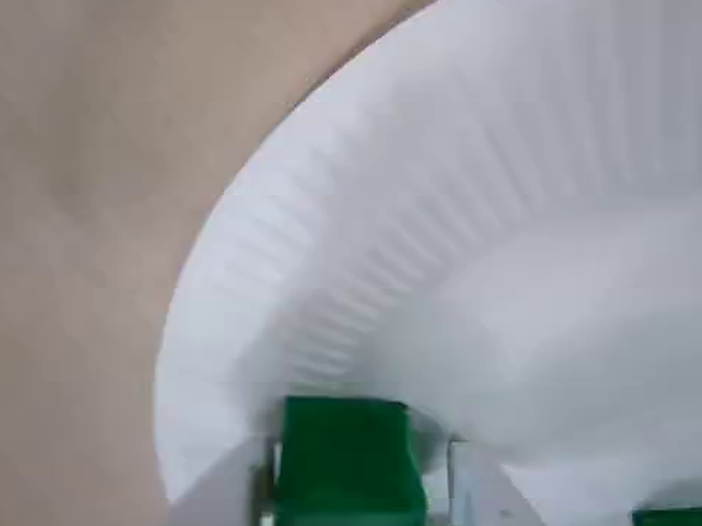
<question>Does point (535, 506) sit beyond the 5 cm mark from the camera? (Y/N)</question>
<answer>Y</answer>
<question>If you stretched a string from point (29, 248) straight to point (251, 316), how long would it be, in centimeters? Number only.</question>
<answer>4.4</answer>
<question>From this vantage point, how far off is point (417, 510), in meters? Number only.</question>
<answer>0.069</answer>
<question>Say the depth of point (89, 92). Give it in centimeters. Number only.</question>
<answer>7.4</answer>
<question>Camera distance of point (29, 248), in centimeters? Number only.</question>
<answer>8.8</answer>
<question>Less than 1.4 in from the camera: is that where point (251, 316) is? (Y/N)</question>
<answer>N</answer>
